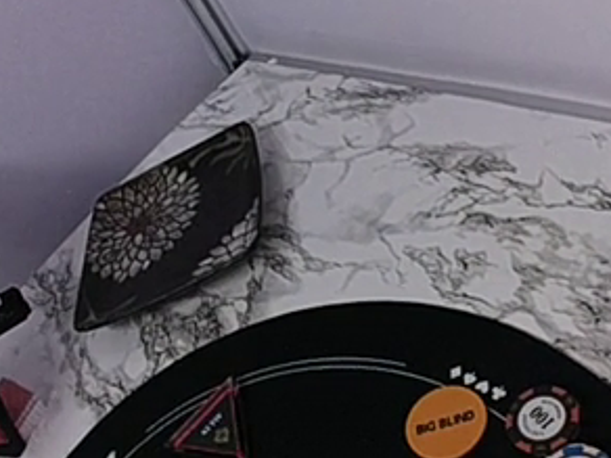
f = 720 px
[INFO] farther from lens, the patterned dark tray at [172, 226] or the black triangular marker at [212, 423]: the patterned dark tray
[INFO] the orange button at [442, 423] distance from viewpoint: 40.1 centimetres
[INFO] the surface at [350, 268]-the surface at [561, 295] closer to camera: the surface at [561, 295]
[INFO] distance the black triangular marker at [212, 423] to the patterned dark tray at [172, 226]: 23.7 centimetres
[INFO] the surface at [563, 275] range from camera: 43.3 centimetres
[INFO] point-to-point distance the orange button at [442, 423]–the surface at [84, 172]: 57.9 centimetres
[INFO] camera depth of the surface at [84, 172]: 83.4 centimetres
